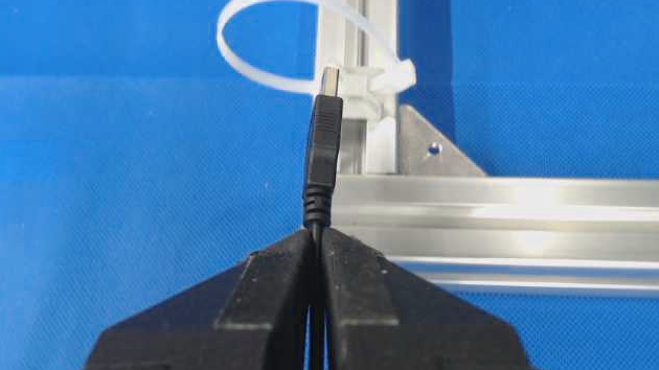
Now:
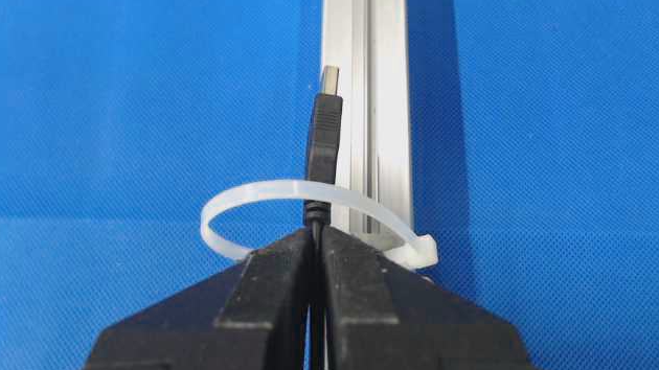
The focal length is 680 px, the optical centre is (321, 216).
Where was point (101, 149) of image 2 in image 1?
[130, 20]
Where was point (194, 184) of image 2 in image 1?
[210, 47]
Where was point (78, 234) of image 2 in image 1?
[110, 87]
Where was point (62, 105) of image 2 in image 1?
out of view
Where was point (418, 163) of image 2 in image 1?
[409, 29]
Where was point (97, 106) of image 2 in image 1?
out of view
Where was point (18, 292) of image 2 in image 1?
[57, 133]
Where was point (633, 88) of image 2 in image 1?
out of view
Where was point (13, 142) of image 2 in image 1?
[52, 15]
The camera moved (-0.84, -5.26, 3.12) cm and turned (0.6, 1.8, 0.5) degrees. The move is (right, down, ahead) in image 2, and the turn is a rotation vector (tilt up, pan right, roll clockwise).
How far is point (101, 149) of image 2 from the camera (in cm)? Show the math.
In image 1: (130, 20)
Lens distortion: small
With the camera's turn undone = (130, 20) rotated by (-0.6, -1.8, -0.5) degrees = (106, 28)
Disparity in y = 28 - 149 = -121 px
Pixels from centre = 28 - 216 = -188 px
Depth = (focal length · move down - pixels from centre · move ahead) / disparity = (680 · (-5.26) - (-188) · 3.12) / (-121) = (-3576.8 - (-586.56)) / (-121) = -2990.24 / (-121) = 24.7 cm
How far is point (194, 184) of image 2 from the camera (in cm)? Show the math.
In image 1: (210, 47)
Lens distortion: small
With the camera's turn undone = (210, 47) rotated by (-0.6, -1.8, -0.5) degrees = (187, 55)
Disparity in y = 55 - 184 = -129 px
Pixels from centre = 55 - 216 = -161 px
Depth = (focal length · move down - pixels from centre · move ahead) / disparity = (680 · (-5.26) - (-161) · 3.12) / (-129) = (-3576.8 - (-502.32)) / (-129) = -3074.48 / (-129) = 23.8 cm
